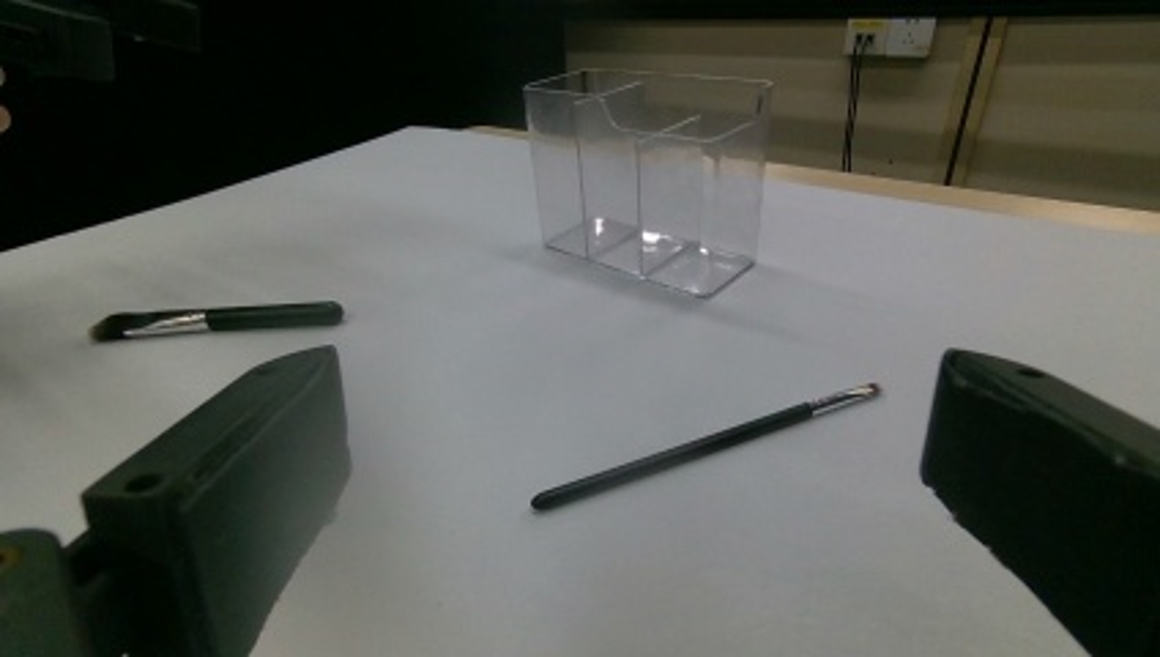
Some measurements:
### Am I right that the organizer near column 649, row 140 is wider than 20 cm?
No.

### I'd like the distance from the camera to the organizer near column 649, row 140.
That's 29.1 cm.

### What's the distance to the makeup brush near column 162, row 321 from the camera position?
32.7 cm.

